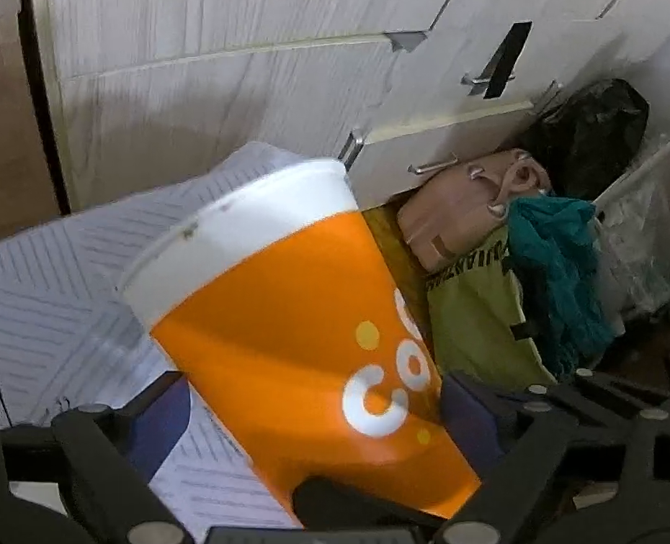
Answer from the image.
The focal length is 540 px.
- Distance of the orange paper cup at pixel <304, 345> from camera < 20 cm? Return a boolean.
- True
